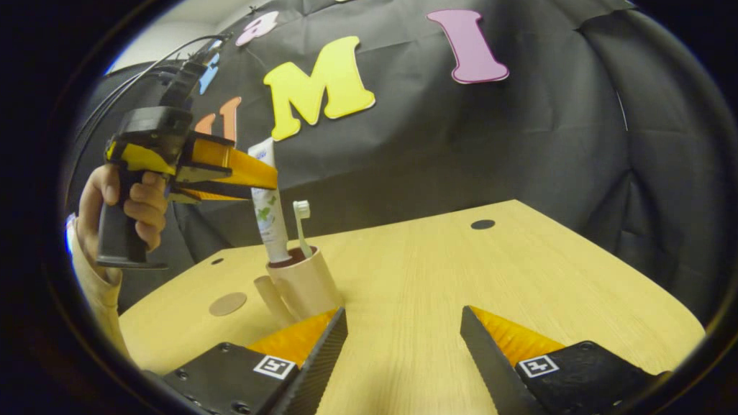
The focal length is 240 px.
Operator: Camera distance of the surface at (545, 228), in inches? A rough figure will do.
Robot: 13 inches.
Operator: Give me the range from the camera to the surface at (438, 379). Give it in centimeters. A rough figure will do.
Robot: 14 centimeters.
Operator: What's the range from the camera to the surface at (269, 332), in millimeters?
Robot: 259 millimeters.
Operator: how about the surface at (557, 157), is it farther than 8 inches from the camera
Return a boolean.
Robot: True
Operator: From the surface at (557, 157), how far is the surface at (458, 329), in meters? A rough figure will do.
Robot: 0.55 meters.
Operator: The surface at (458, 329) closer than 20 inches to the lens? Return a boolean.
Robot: True
